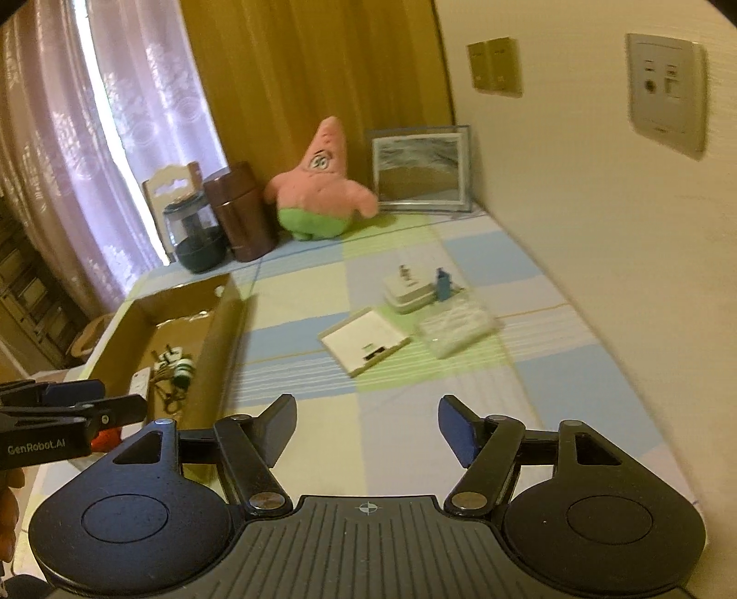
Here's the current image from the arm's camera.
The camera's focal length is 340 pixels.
The point at x=343, y=101 is at a depth of 23.4 inches.
From where the picture was taken, the point at x=651, y=339 is about 9.6 inches away.
Going straight from the point at x=390, y=124 to the point at x=496, y=180 covers 10.1 inches.
Relative to the camera, the point at x=134, y=153 sits at a depth of 48.7 inches.
Between the point at x=134, y=153 and the point at x=289, y=418, the distance is 69.4 inches.
In this image, the depth of the point at x=496, y=180 is roughly 21.3 inches.
The camera is separated from the point at x=289, y=418 by 4.6 inches.
The point at x=390, y=124 and the point at x=576, y=61 differ in depth, and the closer of them is the point at x=576, y=61.
